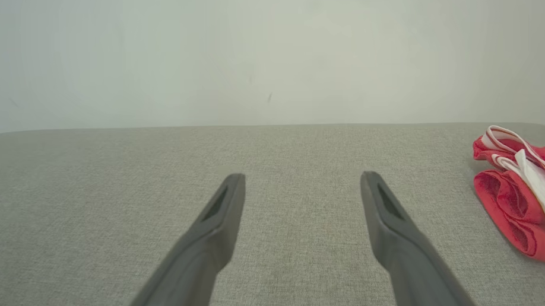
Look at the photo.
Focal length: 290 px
**Question:** Of the two, point <465, 161> and point <315, 57>, which one is farther back?
A) point <465, 161>
B) point <315, 57>
**Answer:** B

**Question:** nearer the camera? point <272, 232> or point <457, 22>
A) point <272, 232>
B) point <457, 22>
**Answer:** A

**Question:** If I'm looking through this camera, how far away is point <523, 88>?
A) 483 mm
B) 891 mm
**Answer:** A

**Question:** closer one? point <79, 59> / point <467, 245>
A) point <467, 245>
B) point <79, 59>
**Answer:** A

**Question:** How much is the distance from point <467, 245> to point <523, 88>?
A) 325 mm
B) 676 mm
C) 469 mm
**Answer:** C

**Question:** Tell me the distance between point <315, 57> and point <272, 232>.
A) 1811 mm
B) 3871 mm
C) 848 mm
D) 397 mm
**Answer:** D

